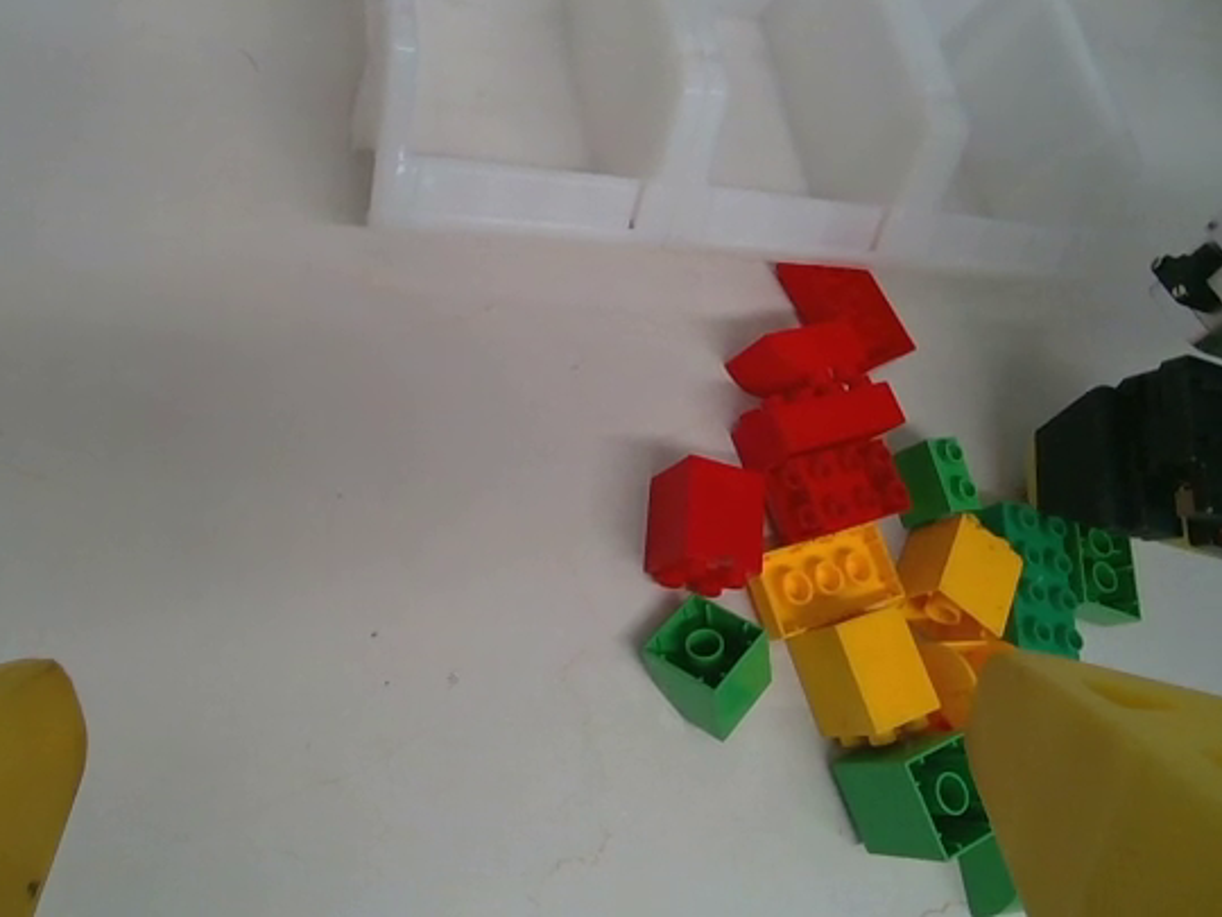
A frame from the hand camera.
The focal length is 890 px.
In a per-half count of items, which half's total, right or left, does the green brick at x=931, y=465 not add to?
Left.
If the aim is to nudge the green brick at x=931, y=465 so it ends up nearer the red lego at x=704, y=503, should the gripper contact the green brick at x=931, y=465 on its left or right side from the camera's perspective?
Right.
